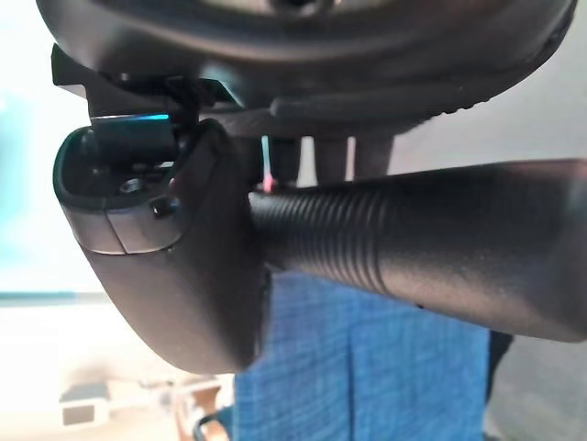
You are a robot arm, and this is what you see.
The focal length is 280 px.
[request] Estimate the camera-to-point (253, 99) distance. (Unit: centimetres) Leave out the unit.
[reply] 6.2
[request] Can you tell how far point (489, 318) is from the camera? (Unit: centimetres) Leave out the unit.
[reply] 6.2
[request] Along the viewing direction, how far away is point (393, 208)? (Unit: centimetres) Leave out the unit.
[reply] 7.3
